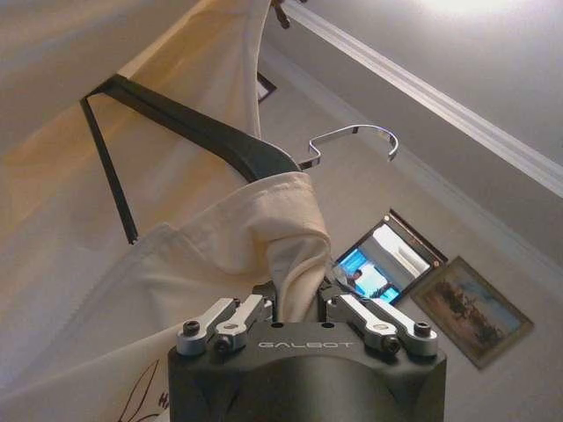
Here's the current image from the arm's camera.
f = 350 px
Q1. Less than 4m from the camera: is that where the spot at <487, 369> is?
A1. yes

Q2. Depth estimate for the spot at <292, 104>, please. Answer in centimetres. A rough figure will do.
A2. approximately 457cm

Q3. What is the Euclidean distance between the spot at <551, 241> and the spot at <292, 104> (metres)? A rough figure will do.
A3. approximately 3.19m

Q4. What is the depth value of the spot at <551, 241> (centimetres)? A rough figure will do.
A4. approximately 281cm

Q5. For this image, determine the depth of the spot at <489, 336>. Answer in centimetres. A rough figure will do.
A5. approximately 300cm

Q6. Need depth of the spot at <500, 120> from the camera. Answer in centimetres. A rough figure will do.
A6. approximately 247cm

